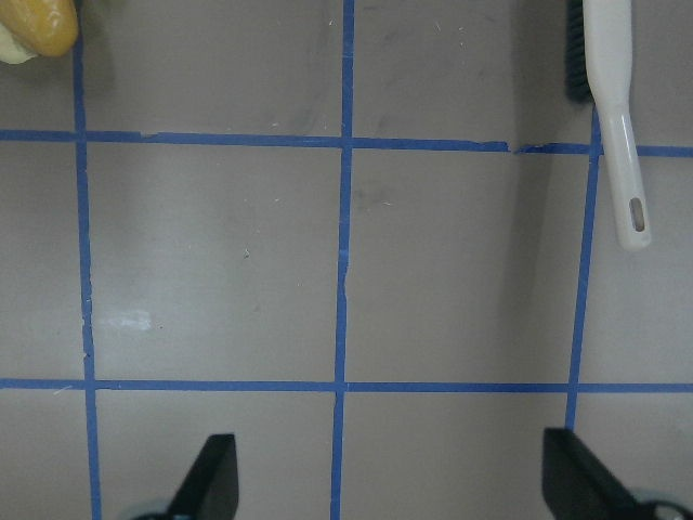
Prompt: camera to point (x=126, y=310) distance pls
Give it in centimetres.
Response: 48.2

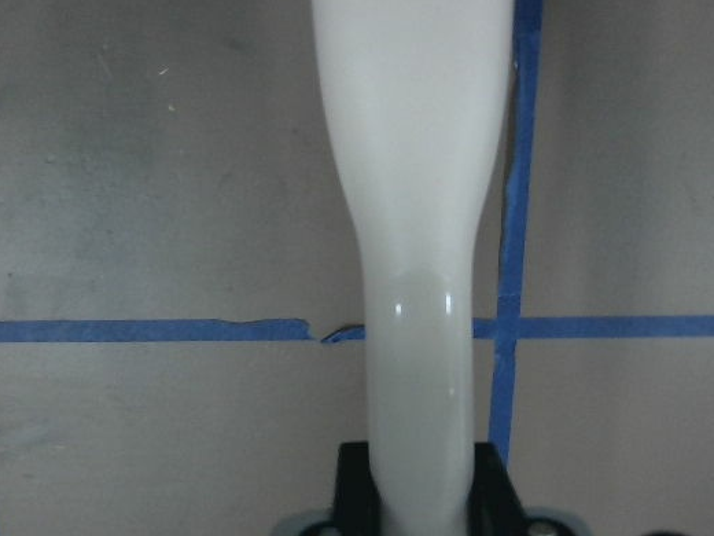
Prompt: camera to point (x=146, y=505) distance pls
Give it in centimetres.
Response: 29.9

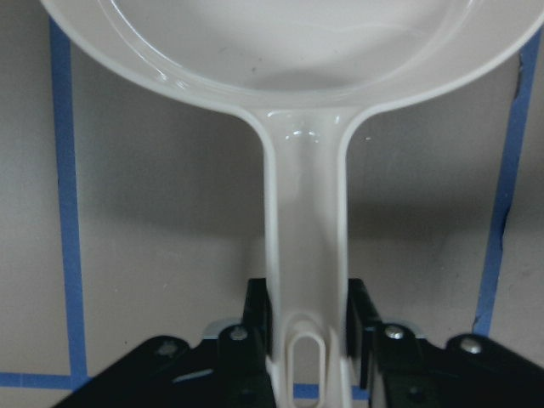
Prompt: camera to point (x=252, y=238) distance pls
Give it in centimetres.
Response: 22.2

